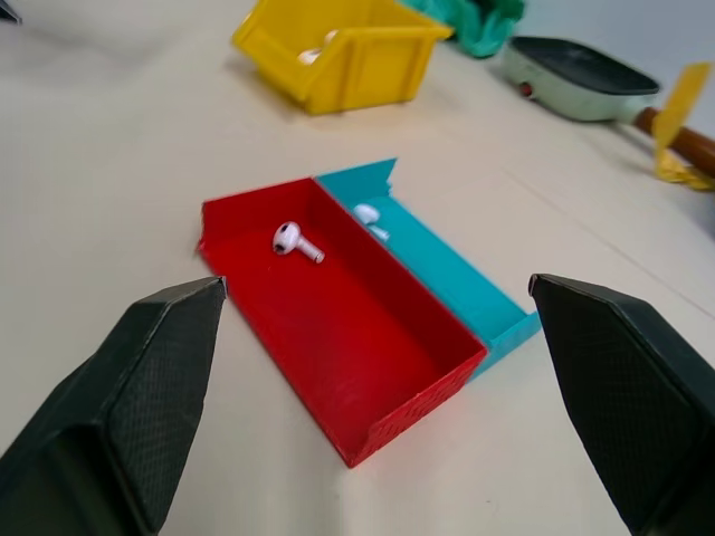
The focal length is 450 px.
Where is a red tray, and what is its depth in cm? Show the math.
Pixel: (369, 348)
Opposite edges: (265, 345), (390, 255)
Span in pixels = sqrt((390 - 265)^2 + (345 - 255)^2) = 154 px
Actual span: about 8.6 cm
Depth = focal length * actual span / span in pixels = 450 * 8.6 / 154 = 25.1 cm
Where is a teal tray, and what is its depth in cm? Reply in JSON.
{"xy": [495, 318], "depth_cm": 28.1}
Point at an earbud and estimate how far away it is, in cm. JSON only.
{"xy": [288, 239], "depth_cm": 27.2}
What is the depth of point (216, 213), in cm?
25.7
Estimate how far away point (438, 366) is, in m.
0.240
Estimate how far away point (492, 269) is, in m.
0.321
